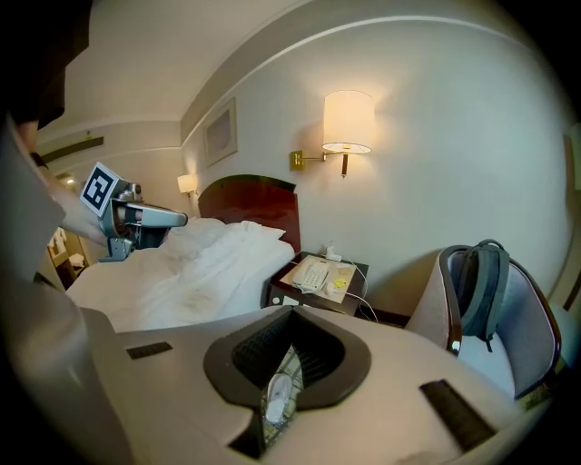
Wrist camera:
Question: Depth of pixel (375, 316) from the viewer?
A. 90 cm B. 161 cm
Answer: A. 90 cm

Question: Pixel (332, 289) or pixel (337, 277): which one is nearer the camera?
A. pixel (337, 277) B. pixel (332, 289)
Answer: B. pixel (332, 289)

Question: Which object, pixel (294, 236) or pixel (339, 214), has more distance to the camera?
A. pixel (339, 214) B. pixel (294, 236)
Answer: B. pixel (294, 236)

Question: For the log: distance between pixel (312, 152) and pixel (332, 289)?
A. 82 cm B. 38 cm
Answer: A. 82 cm

